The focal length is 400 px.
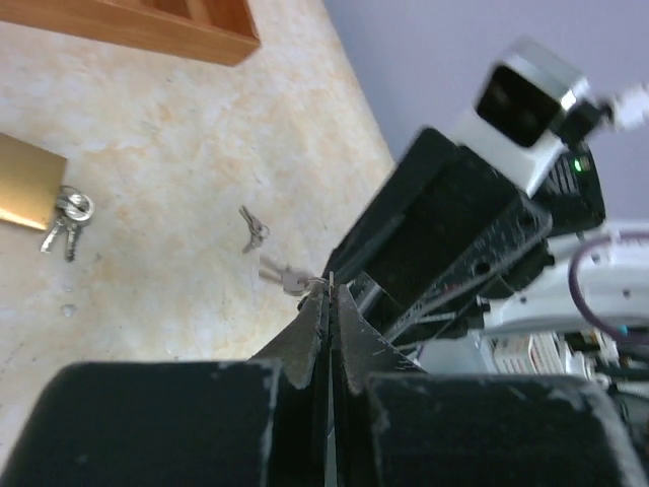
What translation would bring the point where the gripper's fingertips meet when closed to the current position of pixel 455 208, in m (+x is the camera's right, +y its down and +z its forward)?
(0.071, -0.039, 0.076)

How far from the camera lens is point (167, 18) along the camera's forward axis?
1.099ft

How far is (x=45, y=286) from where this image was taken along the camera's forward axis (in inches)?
10.35

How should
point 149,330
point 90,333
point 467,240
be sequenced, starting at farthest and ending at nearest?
point 149,330, point 90,333, point 467,240

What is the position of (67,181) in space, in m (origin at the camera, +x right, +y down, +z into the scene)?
(-0.193, -0.046, 0.289)

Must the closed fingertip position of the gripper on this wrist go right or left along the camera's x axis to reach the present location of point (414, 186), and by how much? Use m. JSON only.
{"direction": "right", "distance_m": 0.045}

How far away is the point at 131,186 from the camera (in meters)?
0.327

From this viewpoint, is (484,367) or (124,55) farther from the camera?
(484,367)

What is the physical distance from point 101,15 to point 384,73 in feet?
1.683

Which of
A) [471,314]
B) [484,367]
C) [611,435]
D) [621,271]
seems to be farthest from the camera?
[484,367]

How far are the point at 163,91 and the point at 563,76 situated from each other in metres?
0.334

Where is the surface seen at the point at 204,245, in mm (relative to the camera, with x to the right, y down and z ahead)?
(-117, 1, 370)

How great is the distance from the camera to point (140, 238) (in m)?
0.323

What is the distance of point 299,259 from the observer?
470 mm

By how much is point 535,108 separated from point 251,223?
0.296 meters

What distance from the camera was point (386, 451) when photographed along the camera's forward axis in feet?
0.100

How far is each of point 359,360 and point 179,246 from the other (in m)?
0.304

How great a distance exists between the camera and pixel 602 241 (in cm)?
34.3

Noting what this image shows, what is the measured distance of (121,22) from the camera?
0.320 m

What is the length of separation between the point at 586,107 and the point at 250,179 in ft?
1.073

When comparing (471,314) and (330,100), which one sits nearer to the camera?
(471,314)

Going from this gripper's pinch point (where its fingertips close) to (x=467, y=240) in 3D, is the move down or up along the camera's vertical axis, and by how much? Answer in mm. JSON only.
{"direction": "up", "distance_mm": 21}

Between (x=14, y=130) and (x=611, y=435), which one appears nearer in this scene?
(x=611, y=435)

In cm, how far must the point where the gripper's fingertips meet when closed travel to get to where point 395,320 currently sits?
5.9

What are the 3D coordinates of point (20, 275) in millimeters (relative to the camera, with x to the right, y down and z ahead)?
(-200, 20, 254)

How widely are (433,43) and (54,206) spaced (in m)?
0.620

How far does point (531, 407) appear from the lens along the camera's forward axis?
0.104 feet
